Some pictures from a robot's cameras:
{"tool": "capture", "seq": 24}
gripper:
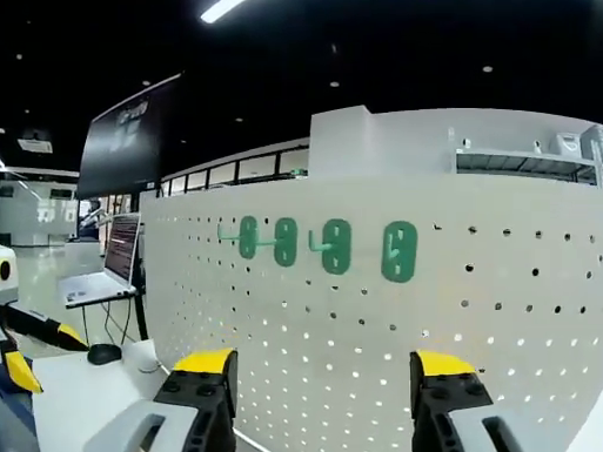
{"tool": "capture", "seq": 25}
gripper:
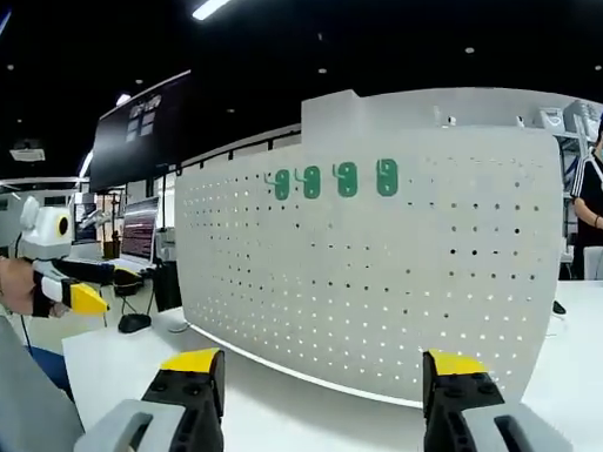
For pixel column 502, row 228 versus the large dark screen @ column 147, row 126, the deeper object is the large dark screen @ column 147, row 126.
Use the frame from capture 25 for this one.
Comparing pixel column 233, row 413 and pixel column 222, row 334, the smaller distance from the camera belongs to pixel column 233, row 413.
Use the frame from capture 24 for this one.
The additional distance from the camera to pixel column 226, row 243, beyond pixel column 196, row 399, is 22.3 cm.
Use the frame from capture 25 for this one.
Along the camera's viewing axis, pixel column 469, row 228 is 22.8 cm out.
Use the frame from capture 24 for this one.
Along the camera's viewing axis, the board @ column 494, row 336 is 12.3 cm out.
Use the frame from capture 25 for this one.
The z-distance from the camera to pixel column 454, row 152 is 23.2 cm.
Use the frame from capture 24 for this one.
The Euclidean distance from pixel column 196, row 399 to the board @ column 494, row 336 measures 18.2 cm.
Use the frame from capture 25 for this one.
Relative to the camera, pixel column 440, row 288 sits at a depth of 24.8 cm.
